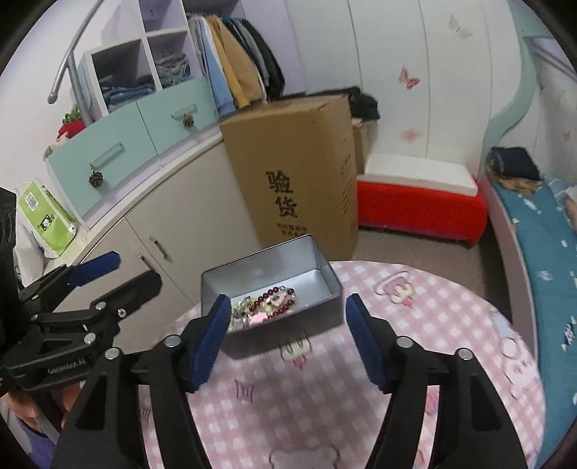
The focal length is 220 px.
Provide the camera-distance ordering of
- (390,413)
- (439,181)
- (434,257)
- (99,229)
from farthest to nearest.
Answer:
(434,257)
(439,181)
(99,229)
(390,413)

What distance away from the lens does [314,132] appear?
633 millimetres

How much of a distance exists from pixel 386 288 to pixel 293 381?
0.160 meters

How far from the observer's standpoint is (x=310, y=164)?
73.1 cm

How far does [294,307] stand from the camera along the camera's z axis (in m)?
0.265

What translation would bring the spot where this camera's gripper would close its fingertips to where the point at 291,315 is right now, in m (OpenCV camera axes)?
(0.000, 0.031, 0.067)

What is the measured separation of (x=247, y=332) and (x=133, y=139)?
76.6cm

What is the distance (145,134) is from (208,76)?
400mm

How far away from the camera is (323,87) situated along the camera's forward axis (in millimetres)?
1093

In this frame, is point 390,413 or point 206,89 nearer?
point 390,413

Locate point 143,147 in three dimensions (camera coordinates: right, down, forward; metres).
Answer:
(-0.523, -0.339, 0.618)

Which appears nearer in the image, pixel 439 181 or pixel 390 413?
pixel 390 413

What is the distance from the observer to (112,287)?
517mm

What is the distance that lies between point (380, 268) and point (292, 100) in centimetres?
88.4

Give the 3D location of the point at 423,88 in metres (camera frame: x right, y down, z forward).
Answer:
(0.738, -0.847, 0.847)

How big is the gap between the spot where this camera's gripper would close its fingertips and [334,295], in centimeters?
8.1

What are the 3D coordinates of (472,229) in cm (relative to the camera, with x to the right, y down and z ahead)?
(100.2, -6.9, 92.0)

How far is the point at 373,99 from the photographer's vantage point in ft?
3.022

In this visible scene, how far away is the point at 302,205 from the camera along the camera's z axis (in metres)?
0.888

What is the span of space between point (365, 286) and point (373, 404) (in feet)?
0.487

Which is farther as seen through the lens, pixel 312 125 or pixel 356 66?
pixel 356 66

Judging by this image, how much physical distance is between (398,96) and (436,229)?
0.789 m

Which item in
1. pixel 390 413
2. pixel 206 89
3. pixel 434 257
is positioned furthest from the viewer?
pixel 434 257

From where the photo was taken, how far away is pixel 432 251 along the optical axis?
108.9cm

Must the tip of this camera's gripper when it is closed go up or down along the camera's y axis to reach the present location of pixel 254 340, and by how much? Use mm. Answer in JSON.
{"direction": "down", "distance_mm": 63}

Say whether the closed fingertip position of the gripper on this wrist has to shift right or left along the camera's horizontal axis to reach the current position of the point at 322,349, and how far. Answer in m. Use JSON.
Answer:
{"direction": "right", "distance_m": 0.035}

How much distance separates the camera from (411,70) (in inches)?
31.61
